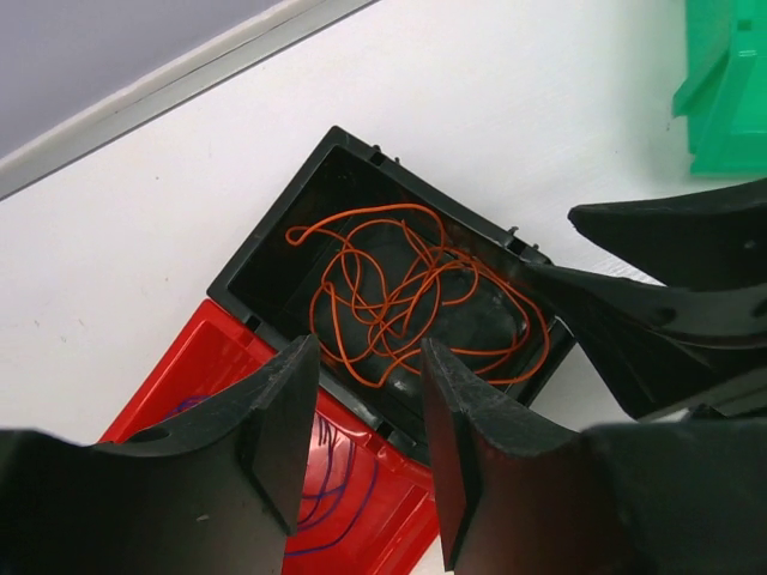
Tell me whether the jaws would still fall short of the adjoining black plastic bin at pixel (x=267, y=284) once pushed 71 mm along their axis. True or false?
True
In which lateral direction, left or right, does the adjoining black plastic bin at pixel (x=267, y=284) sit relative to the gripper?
Confirmed: left.
